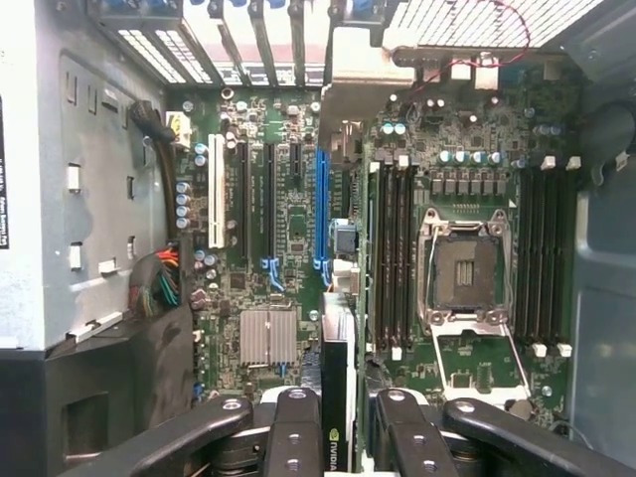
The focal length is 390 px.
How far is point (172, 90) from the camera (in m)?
0.300
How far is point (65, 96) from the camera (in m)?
0.182
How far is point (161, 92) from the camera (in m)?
0.292
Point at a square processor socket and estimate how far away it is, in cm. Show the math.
Pixel: (464, 260)
Opposite edges: (464, 310), (467, 237)
Size in the image = √((467 - 464)² + (310 - 237)²) = 73 px
Physical size ≈ 5.9 cm
Depth = focal length · physical size / size in the image = 390 · 5.9 / 73 = 31.5 cm
